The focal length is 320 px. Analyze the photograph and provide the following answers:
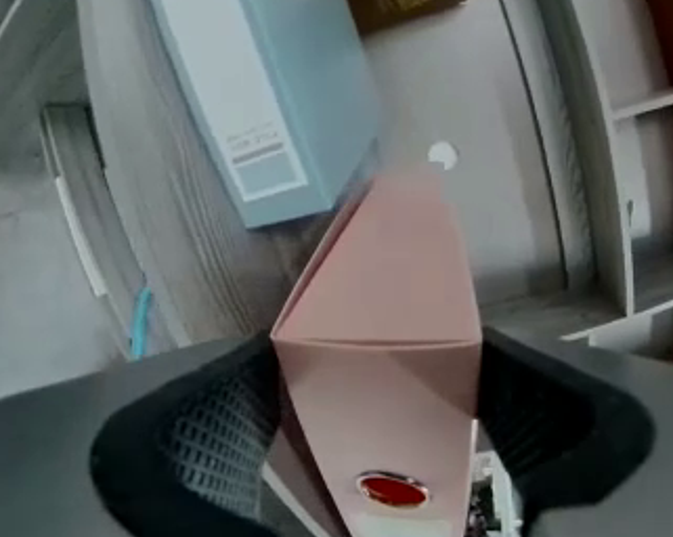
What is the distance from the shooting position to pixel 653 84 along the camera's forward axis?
1.002 ft

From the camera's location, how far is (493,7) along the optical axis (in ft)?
1.110

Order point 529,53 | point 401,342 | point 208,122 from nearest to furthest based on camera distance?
point 401,342, point 208,122, point 529,53

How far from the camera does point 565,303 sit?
467 mm

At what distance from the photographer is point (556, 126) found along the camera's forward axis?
1.287ft

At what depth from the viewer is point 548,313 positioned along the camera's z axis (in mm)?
467

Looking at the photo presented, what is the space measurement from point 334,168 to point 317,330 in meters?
0.107

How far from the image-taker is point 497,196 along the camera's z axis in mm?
487

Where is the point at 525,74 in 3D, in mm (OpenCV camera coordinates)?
(297, -291, 374)

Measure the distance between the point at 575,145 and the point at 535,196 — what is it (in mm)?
109

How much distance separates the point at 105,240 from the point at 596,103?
781 millimetres

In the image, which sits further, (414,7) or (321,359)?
(414,7)

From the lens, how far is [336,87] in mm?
191

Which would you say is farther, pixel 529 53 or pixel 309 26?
pixel 529 53

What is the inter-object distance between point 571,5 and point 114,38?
0.467 metres

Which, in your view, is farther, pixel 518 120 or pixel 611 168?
pixel 518 120

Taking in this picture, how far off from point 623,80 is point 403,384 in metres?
0.590

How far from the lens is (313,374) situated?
0.093 meters

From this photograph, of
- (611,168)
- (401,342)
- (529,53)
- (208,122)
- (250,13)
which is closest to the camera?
(401,342)

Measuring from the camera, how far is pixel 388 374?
3.46 inches

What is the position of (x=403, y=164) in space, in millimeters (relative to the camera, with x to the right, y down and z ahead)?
(116, -177, 516)

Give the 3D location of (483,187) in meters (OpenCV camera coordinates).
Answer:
(0.251, -0.129, 0.489)
